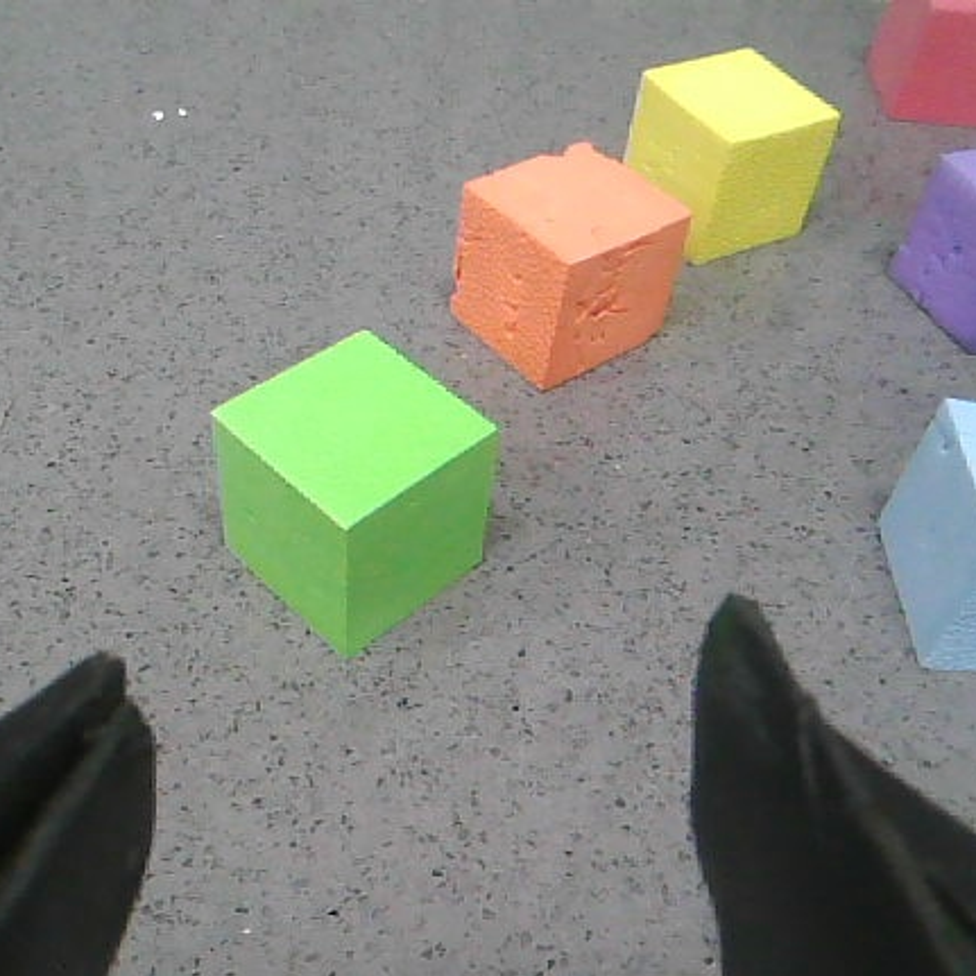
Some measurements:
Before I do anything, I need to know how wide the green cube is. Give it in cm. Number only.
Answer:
8.7
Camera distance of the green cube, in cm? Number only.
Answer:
30.4
